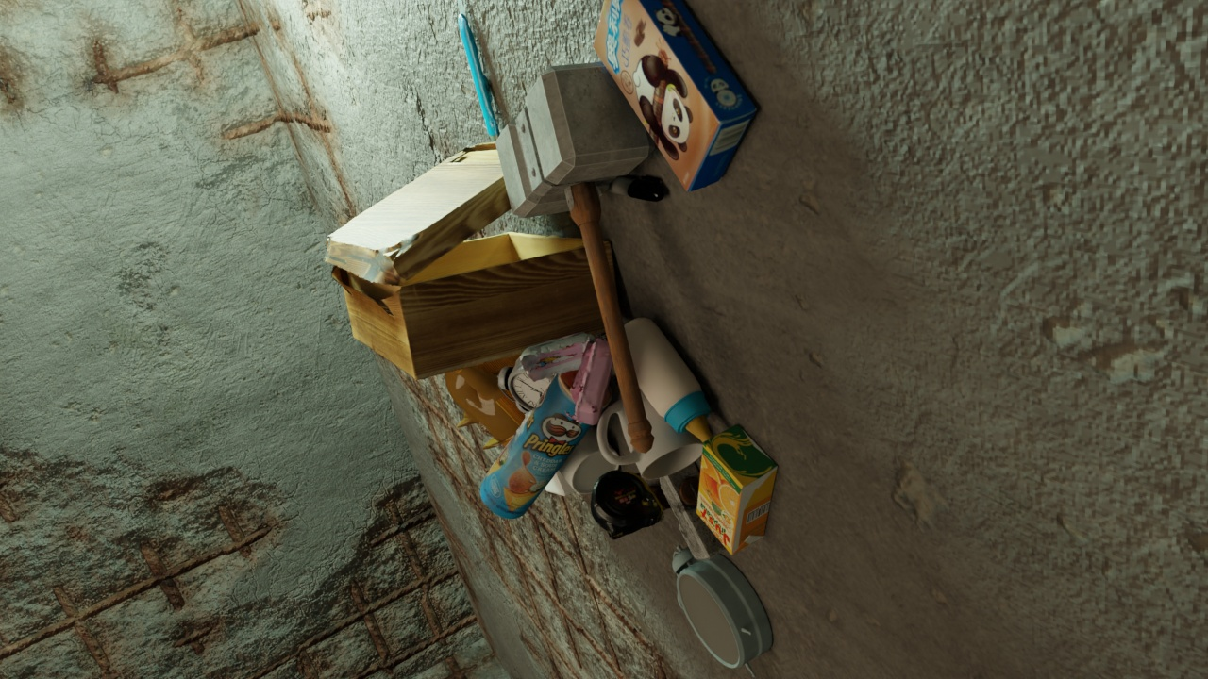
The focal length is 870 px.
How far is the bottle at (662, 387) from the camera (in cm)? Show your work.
Edges: (624, 324), (707, 439)
Physical span parallel to the image plane ≈ 13.8 cm
Span in the image = √((707 - 624)² + (439 - 324)²) = 142 px
Distance from the camera = focal length · physical span / span in the image = 870 · 13.8 / 142 = 84.5 cm
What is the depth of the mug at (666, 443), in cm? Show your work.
Edges: (604, 410), (682, 469)
Physical span parallel to the image plane ≈ 9.9 cm
Span in the image = √((682 - 604)² + (469 - 410)²) = 98 px
Distance from the camera = focal length · physical span / span in the image = 870 · 9.9 / 98 = 87.9 cm
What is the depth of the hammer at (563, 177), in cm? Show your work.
Edges: (499, 136), (652, 444)
Physical span parallel to the image plane ≈ 29.9 cm
Span in the image = √((652 - 499)² + (444 - 136)²) = 344 px
Distance from the camera = focal length · physical span / span in the image = 870 · 29.9 / 344 = 75.6 cm
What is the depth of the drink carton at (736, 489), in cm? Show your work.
Edges: (744, 429), (726, 549)
Physical span parallel to the image plane ≈ 11.5 cm
Span in the image = √((744 - 726)² + (549 - 429)²) = 121 px
Distance from the camera = focal length · physical span / span in the image = 870 · 11.5 / 121 = 82.7 cm
